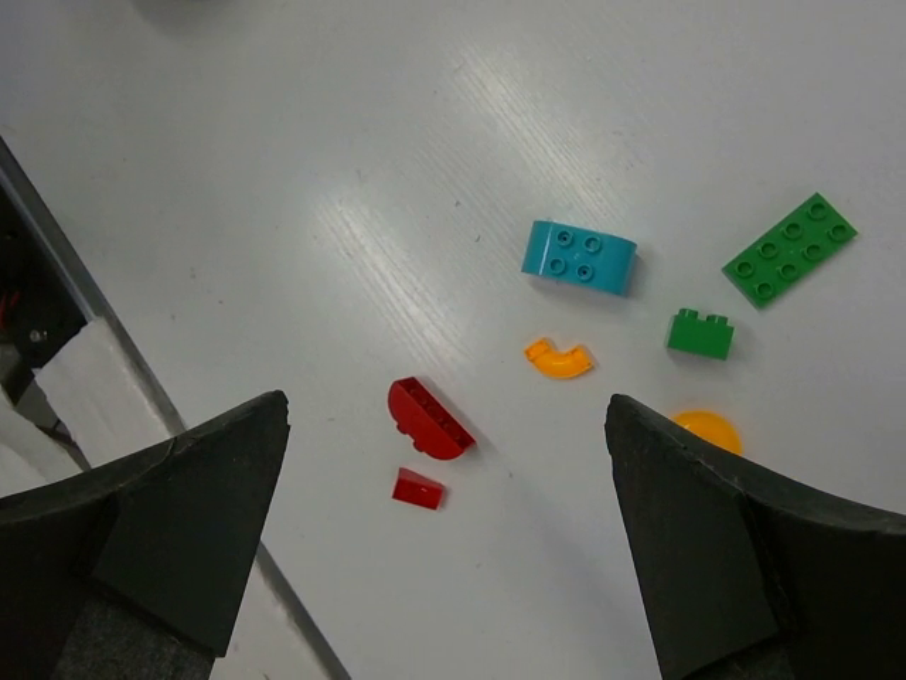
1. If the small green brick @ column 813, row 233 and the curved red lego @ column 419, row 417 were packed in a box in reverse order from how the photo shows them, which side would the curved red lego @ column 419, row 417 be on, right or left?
right
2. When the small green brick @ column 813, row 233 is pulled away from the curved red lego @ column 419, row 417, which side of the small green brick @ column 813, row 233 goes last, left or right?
left
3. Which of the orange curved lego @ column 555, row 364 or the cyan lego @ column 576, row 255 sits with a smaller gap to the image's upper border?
the cyan lego
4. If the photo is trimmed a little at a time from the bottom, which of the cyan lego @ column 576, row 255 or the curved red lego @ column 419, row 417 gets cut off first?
the curved red lego
